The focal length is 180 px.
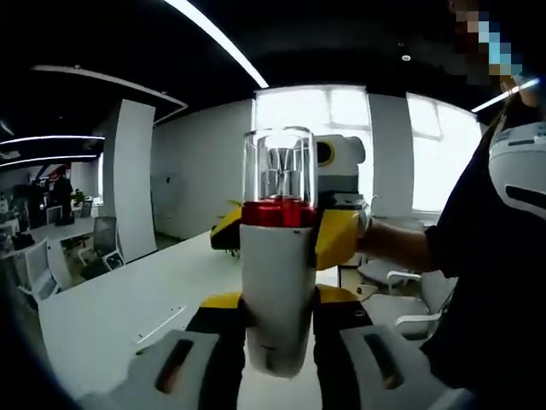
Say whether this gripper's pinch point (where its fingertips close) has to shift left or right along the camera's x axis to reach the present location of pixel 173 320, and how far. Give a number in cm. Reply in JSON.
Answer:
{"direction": "left", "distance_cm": 37.8}

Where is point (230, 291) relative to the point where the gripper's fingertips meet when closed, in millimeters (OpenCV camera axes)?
(-205, 342, 608)

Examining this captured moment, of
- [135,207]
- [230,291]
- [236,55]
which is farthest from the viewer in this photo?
[135,207]

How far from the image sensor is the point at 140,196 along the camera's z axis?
2307 millimetres

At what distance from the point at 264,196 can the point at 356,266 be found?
274.8 cm

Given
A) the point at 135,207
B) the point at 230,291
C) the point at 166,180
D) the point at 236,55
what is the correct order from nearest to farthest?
the point at 230,291 → the point at 236,55 → the point at 135,207 → the point at 166,180

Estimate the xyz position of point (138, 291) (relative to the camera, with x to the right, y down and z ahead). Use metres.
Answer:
(-0.648, 0.407, 0.586)

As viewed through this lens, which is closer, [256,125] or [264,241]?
[264,241]

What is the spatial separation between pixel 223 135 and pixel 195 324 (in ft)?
9.781

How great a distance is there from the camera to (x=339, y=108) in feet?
7.141

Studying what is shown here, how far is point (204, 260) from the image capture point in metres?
1.028

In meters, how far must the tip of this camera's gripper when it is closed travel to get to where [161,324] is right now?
0.649

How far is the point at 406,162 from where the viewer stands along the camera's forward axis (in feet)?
6.405

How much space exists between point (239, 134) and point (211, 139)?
53.1cm

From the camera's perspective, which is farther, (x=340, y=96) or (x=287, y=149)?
(x=340, y=96)

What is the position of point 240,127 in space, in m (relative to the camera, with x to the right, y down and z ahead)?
(-0.567, -1.206, 2.593)

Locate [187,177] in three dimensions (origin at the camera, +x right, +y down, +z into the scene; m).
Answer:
(-1.597, -0.498, 2.921)

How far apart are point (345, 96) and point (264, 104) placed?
4.048 feet

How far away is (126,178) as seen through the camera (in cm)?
201.8

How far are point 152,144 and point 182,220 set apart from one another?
190.1cm

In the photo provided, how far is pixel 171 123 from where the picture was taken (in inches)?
115.92

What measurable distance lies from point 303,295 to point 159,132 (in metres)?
4.192

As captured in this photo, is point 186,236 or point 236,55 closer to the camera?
point 236,55

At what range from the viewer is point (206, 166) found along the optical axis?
279.8 centimetres

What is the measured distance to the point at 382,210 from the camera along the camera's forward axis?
2127 millimetres

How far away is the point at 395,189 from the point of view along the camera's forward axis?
2.046m

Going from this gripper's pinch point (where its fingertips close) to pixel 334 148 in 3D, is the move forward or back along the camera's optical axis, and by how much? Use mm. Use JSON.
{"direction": "forward", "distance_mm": 54}
